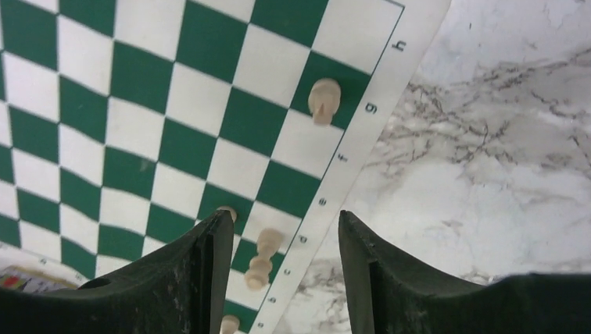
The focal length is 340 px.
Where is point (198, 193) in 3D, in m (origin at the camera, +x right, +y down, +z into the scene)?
(-0.071, 0.019, 0.247)

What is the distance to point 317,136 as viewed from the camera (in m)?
0.21

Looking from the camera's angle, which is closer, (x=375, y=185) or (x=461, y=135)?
(x=461, y=135)

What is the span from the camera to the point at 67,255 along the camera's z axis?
11.82 inches

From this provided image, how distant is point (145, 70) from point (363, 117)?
0.14 meters

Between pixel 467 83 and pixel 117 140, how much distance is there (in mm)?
226

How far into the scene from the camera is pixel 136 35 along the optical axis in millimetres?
200

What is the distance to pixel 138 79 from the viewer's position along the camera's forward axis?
213mm

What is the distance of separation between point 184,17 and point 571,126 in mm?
227

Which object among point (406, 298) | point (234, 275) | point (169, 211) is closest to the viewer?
point (406, 298)

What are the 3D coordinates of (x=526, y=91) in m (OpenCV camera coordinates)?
(0.127, -0.041, 0.185)

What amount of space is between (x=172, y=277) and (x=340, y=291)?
0.724ft

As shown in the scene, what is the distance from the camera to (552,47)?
0.570ft

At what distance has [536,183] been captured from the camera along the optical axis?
20.9 centimetres

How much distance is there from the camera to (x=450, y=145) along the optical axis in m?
0.20

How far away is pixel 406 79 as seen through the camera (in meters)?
0.19

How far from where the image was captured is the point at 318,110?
18.0cm

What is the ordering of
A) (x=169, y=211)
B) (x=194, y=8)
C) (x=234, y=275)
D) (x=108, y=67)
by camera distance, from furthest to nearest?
(x=234, y=275) → (x=169, y=211) → (x=108, y=67) → (x=194, y=8)

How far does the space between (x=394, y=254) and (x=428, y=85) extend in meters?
0.13

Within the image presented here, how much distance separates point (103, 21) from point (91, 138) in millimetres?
82

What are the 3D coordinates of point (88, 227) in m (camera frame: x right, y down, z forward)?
(-0.172, 0.050, 0.279)

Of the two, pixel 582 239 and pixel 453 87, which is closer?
pixel 453 87
